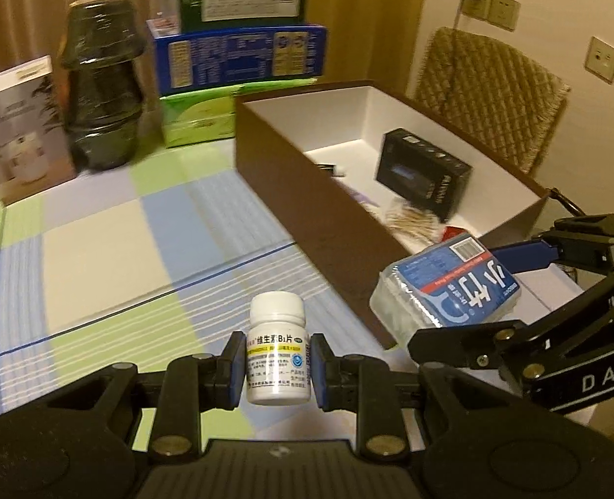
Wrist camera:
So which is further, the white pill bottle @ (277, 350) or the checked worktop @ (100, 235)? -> checked worktop
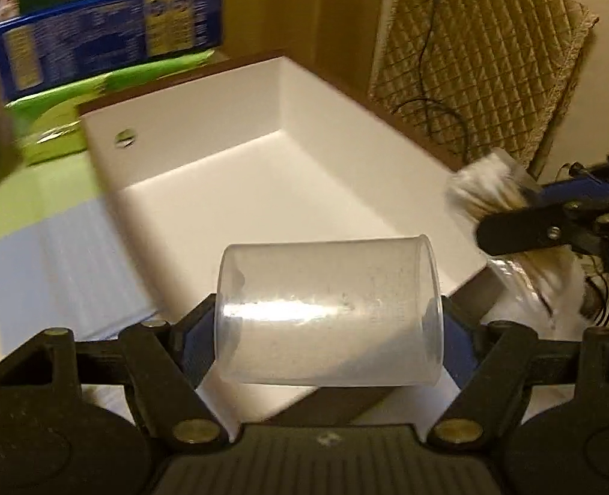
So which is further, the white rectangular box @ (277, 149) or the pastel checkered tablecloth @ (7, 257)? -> white rectangular box
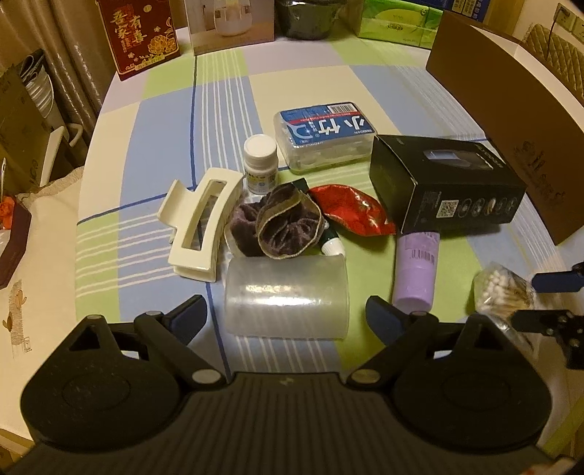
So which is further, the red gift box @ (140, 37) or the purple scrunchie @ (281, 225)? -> red gift box
